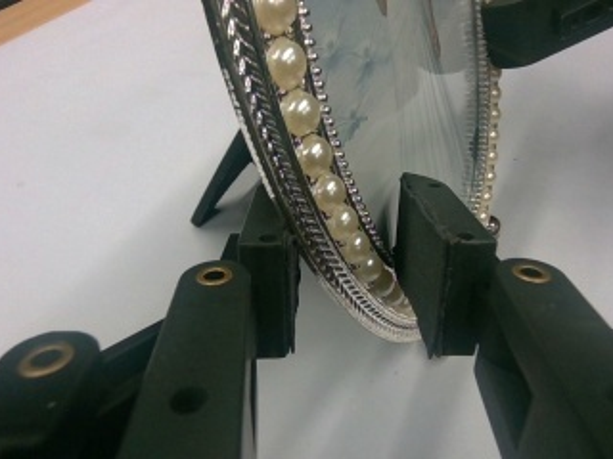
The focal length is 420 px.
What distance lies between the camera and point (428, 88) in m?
0.12

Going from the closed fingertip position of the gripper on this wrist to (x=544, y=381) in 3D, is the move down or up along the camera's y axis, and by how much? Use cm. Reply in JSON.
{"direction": "down", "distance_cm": 2.5}

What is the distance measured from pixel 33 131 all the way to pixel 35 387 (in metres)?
0.23

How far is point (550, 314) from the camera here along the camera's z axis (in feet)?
0.21

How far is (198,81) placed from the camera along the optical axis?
0.854 ft

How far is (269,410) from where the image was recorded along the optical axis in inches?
5.57

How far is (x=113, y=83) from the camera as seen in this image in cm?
26.1

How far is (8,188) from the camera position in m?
0.21

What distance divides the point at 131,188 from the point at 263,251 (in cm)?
14.9

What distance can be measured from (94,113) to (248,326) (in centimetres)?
22.5

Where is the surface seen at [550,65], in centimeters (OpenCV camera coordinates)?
(15.7, -10.5, 26.0)

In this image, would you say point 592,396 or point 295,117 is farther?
point 295,117

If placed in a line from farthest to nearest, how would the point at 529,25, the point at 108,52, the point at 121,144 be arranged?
the point at 108,52 > the point at 121,144 > the point at 529,25

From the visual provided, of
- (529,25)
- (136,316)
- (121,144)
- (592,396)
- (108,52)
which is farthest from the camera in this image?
(108,52)

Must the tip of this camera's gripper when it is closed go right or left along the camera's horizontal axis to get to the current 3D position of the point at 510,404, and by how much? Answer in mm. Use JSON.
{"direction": "right", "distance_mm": 25}

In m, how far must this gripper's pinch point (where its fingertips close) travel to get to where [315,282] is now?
0.07

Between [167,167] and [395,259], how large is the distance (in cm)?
14.8

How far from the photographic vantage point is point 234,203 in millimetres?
197

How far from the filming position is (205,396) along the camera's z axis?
2.08 inches

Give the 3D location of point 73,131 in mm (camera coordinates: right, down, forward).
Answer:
(-128, -55, 234)

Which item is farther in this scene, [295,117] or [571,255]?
[571,255]

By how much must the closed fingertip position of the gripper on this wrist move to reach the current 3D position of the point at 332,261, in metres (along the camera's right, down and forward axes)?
(-0.003, 0.011, -0.016)

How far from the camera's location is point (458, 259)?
7.7 cm

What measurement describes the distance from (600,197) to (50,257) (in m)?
0.25

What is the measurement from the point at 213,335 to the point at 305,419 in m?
0.09

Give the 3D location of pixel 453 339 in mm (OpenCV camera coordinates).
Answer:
(30, 22, 83)
